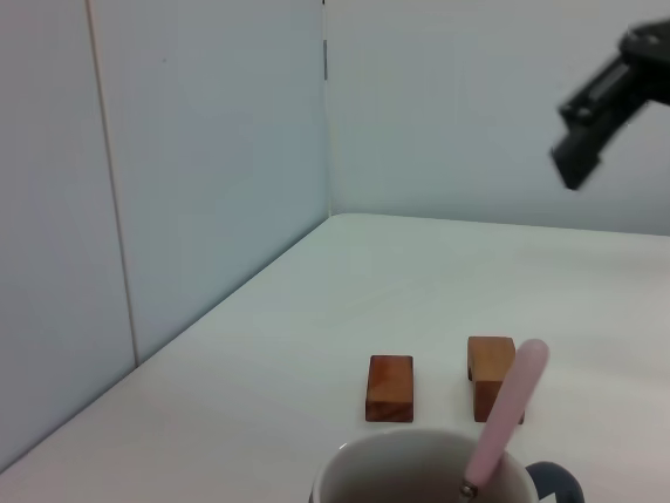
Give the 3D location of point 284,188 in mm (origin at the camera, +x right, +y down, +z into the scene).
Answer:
(-52, -64, 723)

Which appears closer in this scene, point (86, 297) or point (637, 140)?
point (86, 297)

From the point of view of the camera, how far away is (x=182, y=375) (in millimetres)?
503

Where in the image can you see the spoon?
[510,415]

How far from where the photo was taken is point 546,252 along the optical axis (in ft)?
2.317

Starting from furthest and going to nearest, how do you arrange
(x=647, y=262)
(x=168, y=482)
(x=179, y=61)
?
(x=647, y=262), (x=179, y=61), (x=168, y=482)

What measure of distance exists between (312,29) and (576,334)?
415 millimetres

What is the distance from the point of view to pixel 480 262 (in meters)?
0.689

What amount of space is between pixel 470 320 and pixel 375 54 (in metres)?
0.345

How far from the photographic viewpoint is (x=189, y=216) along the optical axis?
56.1 cm

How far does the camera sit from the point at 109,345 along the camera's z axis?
0.483 meters

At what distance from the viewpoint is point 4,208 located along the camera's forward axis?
15.24 inches

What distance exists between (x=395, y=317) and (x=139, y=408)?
0.217 m

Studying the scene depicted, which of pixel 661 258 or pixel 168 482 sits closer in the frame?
pixel 168 482

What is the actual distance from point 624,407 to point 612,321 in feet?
0.406

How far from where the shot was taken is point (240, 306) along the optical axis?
61.1cm

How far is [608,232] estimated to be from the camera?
2.482ft

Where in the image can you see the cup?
[340, 501]

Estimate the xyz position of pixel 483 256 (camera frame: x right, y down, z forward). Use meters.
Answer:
(0.145, 0.005, 0.702)
